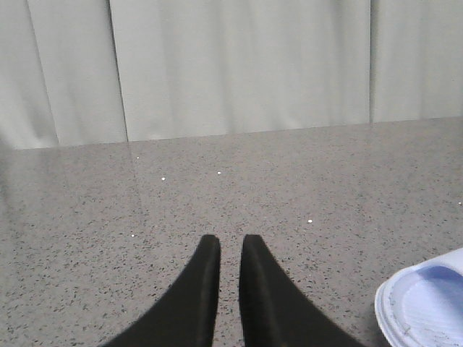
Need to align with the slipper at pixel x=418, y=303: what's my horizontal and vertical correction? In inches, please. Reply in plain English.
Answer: The offset is 4.2 in to the right and 3.0 in down.
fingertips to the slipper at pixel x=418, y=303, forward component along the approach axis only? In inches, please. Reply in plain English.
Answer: Looks like 2.5 in.
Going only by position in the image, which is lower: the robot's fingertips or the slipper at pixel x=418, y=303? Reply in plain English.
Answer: In the image, the slipper at pixel x=418, y=303 appears lower than the robot's fingertips.
